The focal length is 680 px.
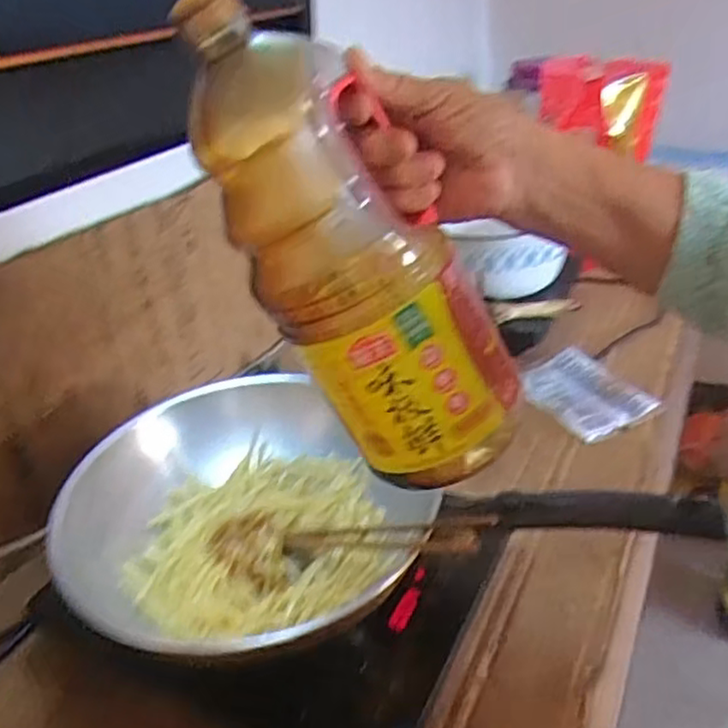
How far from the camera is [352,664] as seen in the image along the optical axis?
52.7 centimetres

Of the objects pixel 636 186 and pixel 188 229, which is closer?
pixel 636 186

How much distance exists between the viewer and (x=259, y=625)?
540 mm

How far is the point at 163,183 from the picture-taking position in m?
0.758

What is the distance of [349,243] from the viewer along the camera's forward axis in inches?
13.78

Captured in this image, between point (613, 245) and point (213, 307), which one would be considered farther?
point (213, 307)

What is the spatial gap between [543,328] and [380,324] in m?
0.685

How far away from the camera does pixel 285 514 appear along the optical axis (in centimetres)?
64.3

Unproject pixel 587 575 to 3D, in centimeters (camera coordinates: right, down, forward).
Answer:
(20.1, 19.1, 63.1)

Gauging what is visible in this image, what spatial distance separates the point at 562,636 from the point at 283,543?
0.248 m

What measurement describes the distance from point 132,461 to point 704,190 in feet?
1.740

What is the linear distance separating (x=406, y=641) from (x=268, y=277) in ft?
1.128

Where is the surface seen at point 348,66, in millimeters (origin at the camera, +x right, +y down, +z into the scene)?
(-8, -151, 341)

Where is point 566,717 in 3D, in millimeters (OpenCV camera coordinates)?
(151, 263, 525)

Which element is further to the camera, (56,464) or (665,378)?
(665,378)

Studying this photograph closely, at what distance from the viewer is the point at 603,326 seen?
3.366ft

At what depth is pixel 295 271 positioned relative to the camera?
34.2 centimetres

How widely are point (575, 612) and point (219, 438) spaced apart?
0.371 meters

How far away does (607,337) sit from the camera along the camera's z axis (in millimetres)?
1042

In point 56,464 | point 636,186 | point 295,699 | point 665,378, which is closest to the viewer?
point 636,186

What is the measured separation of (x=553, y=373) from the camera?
93.3 centimetres

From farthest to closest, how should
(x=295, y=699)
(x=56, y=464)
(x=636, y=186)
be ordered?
(x=56, y=464) → (x=295, y=699) → (x=636, y=186)

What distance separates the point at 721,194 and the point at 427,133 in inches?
6.57
